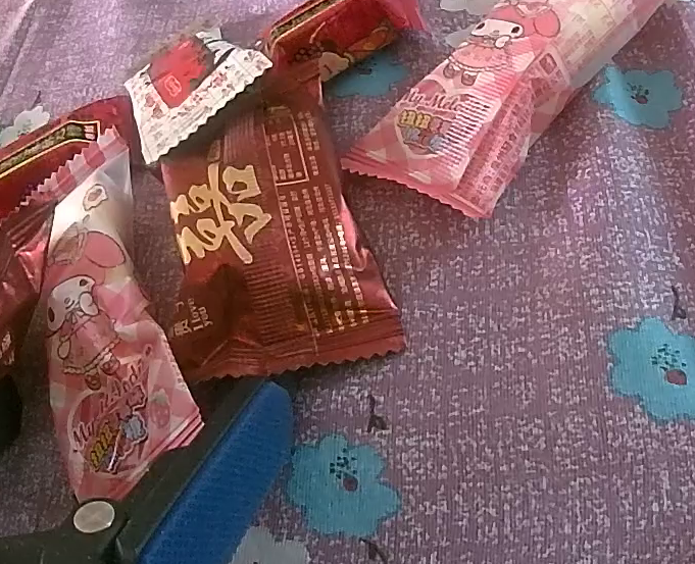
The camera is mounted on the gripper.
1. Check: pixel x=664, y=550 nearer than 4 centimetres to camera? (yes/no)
No.
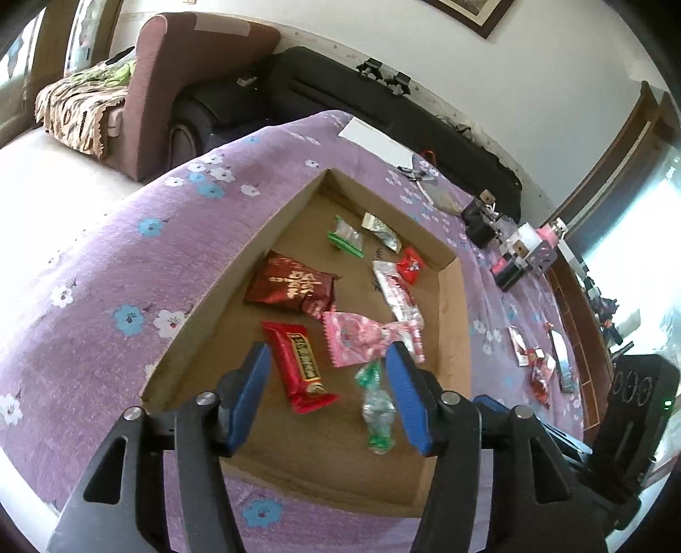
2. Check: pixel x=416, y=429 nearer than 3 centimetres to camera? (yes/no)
No.
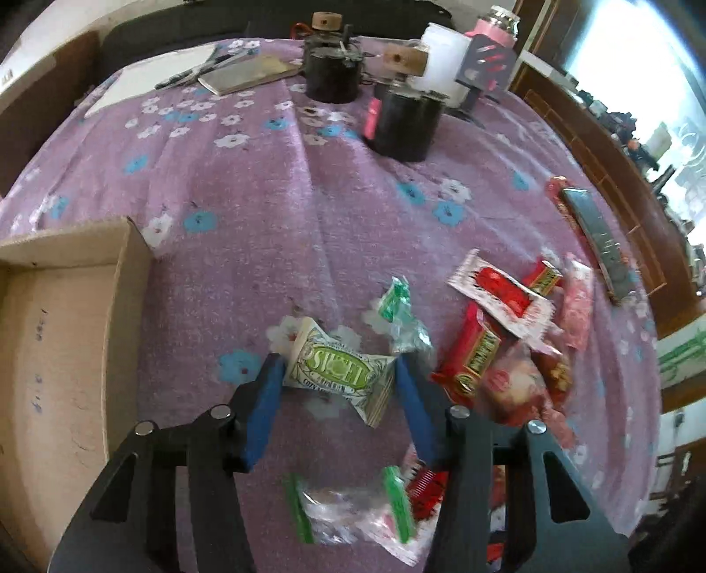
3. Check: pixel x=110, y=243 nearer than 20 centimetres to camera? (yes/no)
Yes.
